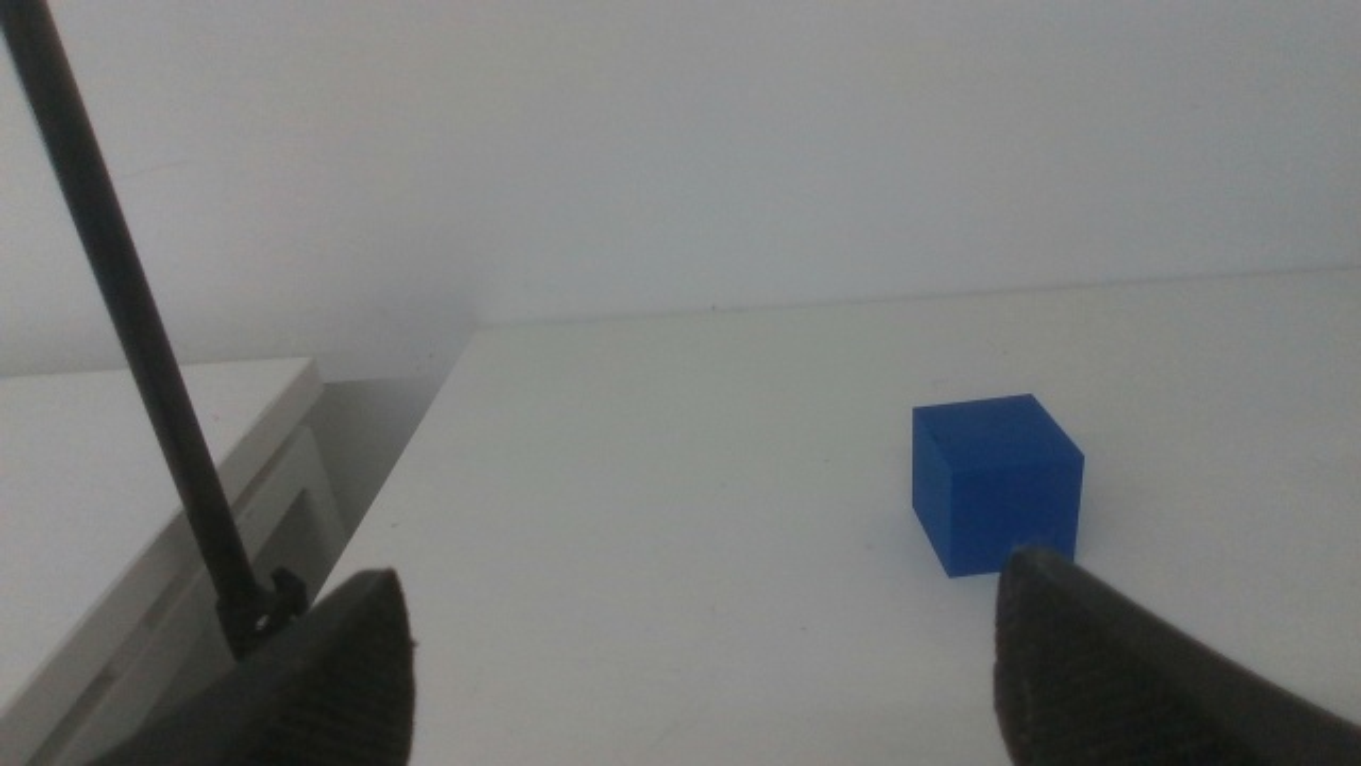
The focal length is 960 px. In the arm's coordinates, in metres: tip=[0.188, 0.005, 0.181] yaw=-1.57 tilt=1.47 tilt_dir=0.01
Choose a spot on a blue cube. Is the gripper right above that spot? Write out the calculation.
Blue cube: at (998, 484)
Where the gripper would land: below the picture
Gap right in the picture ≈ 0.107 m
Gap up in the picture ≈ 0.215 m
Picture right, in the arm's axes = (cos(yaw), sin(yaw)) = (cos(-1.57), sin(-1.57)) = (0.001, -1.000)
Picture up, in the arm's axes = (-sin(yaw), cos(yaw)) = (1.000, 0.001)
Move = gap right · picture right + gap up · picture up = 0.107 · (0.001, -1.000) + 0.215 · (1.000, 0.001) = (0.215, -0.107) m
Target = tip + move = (0.188, 0.005) + (0.215, -0.107) = (0.403, -0.102) m
Distance to move = √(0.215² + (-0.107)²) = 0.240 m
Lined up (within 0.02 m)? 0.240 ≥ 0.02, so no
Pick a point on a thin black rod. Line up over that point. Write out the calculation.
Thin black rod: at (139, 343)
Where the gripper would land: below the picture
Gap right in the picture ≈ -0.250 m
Gap up in the picture ≈ 0.301 m
Picture right, in the arm's axes = (cos(yaw), sin(yaw)) = (cos(-1.57), sin(-1.57)) = (0.001, -1.000)
Picture up, in the arm's axes = (-sin(yaw), cos(yaw)) = (1.000, 0.001)
Move = gap right · picture right + gap up · picture up = -0.250 · (0.001, -1.000) + 0.301 · (1.000, 0.001) = (0.301, 0.250) m
Target = tip + move = (0.188, 0.005) + (0.301, 0.250) = (0.489, 0.255) m
Distance to move = √(0.301² + 0.250²) = 0.391 m
Lined up to begin with (within 0.02 m)? 0.391 ≥ 0.02, so no
